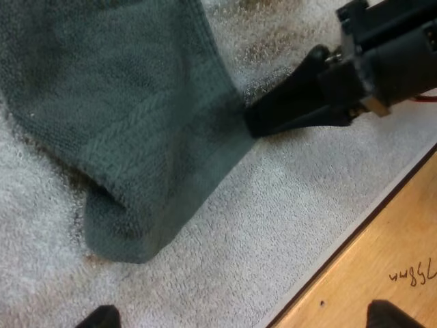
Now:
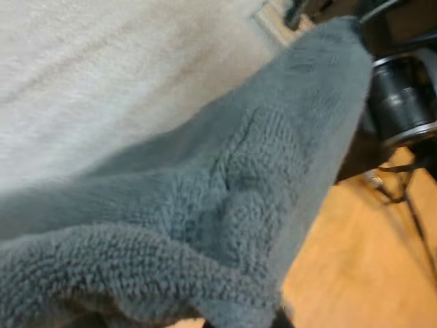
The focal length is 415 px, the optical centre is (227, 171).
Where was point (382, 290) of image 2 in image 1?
out of view
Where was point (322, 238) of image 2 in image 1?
out of view
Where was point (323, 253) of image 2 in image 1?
out of view
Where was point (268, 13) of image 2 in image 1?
out of view
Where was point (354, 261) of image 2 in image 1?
out of view
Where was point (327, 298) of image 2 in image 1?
out of view
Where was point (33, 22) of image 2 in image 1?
out of view
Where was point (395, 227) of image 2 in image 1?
out of view
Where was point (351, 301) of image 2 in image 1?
out of view
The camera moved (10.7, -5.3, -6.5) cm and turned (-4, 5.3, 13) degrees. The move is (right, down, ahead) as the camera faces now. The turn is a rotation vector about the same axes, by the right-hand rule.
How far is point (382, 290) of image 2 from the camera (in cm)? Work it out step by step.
Same point in image 1: out of view, so can't triangulate
Estimated depth ~ 55.4 cm
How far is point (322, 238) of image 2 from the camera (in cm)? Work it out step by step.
Same point in image 1: out of view, so can't triangulate
Estimated depth ~ 52.3 cm
